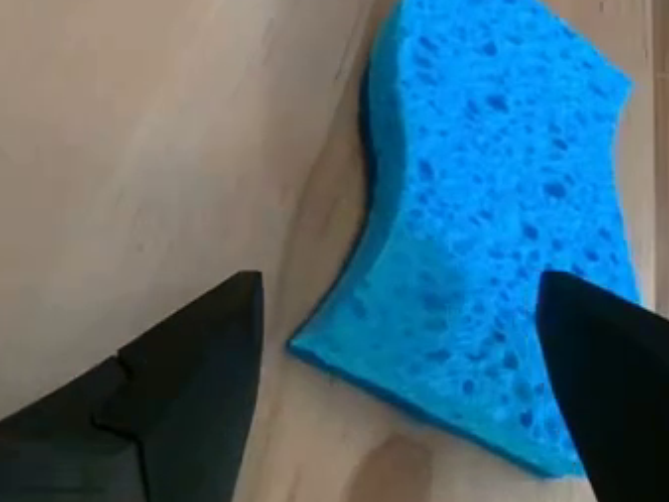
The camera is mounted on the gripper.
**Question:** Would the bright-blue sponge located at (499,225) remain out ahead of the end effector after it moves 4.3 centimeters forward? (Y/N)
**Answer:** N

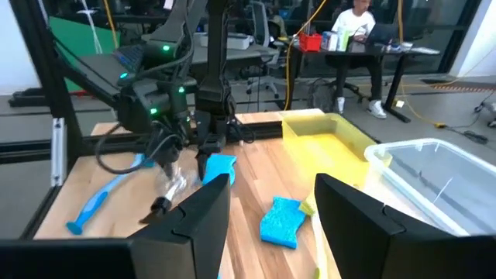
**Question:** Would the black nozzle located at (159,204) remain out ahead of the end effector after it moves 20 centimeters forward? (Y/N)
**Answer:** Y

